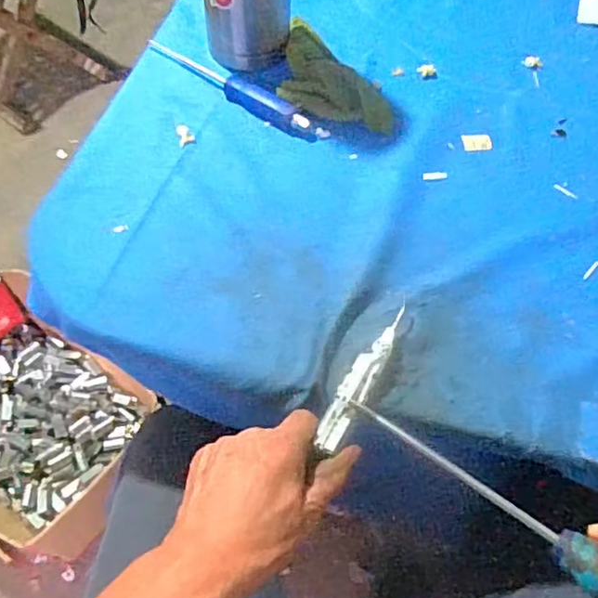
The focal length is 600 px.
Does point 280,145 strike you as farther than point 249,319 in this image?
Yes

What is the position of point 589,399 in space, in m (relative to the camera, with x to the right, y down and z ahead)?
(0.200, 0.069, 0.414)

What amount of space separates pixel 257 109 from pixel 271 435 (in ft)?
0.997

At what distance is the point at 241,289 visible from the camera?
0.448 m

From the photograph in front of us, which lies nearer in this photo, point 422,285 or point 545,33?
point 422,285

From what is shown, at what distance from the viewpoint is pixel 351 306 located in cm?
43.9

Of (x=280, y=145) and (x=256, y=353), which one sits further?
(x=280, y=145)

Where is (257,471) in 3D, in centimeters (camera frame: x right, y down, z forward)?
(-2.4, 9.9, 35.4)

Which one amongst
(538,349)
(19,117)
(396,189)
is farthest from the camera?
(19,117)

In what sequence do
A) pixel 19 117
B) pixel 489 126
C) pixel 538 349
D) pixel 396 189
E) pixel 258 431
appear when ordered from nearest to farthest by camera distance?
pixel 258 431 < pixel 538 349 < pixel 396 189 < pixel 489 126 < pixel 19 117

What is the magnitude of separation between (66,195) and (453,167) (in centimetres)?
32.4

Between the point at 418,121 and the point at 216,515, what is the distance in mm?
381

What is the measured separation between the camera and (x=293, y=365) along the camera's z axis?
1.395ft

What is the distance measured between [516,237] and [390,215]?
0.340 ft

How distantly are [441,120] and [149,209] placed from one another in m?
0.274

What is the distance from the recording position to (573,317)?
442 millimetres

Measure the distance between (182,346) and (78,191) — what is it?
0.162 m

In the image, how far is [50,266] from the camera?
45.0 cm

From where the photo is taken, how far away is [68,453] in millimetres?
980

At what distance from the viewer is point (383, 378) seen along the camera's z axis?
1.363ft

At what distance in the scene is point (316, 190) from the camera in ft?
1.622

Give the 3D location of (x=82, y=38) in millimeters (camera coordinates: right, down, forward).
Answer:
(-509, -612, 1406)

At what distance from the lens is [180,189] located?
494 millimetres
